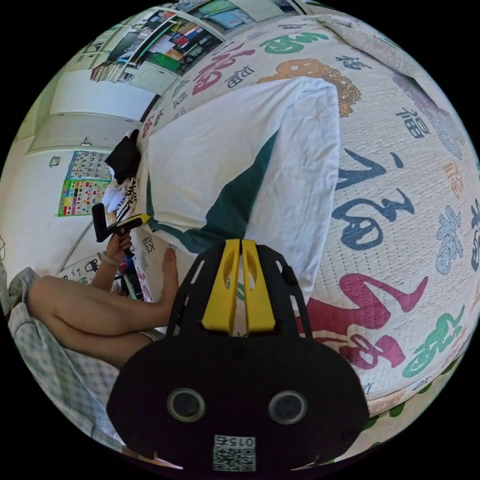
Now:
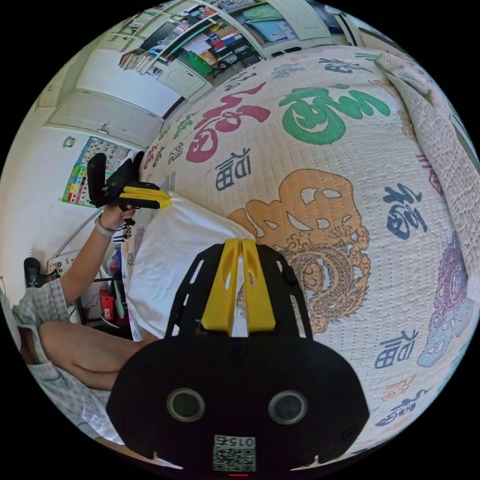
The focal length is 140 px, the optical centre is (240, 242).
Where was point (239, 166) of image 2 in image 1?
[243, 73]
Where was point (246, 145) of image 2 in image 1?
[244, 65]
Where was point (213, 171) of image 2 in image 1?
[222, 84]
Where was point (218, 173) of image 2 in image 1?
[227, 82]
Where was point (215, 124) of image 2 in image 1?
[213, 69]
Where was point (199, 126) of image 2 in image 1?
[198, 77]
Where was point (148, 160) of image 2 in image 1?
[145, 129]
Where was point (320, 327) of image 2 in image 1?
[346, 109]
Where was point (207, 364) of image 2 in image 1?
on the gripper
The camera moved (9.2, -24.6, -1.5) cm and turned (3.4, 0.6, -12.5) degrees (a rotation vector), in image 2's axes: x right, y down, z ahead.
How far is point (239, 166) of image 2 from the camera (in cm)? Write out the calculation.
In image 1: (243, 73)
Lens distortion: too large to triangulate
Depth ≈ 21.5 cm
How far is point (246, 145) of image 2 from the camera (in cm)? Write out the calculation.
In image 1: (244, 65)
Lens distortion: too large to triangulate
Depth ≈ 21.1 cm
